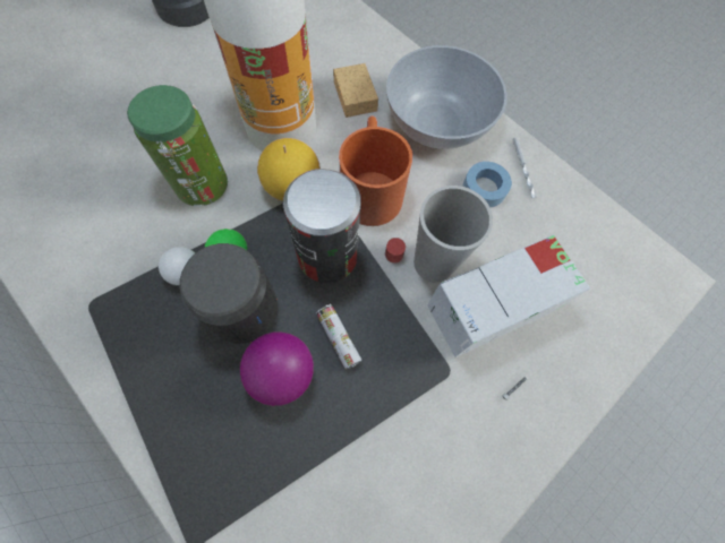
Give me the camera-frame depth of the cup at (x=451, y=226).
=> 44.7 cm
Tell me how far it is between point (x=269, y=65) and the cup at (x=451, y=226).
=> 23.8 cm
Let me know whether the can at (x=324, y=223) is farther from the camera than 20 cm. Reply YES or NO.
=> YES
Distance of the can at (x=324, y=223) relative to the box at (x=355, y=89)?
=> 26.7 cm
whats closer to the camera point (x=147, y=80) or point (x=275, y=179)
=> Point (x=275, y=179)
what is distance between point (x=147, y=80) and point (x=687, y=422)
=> 159.7 cm
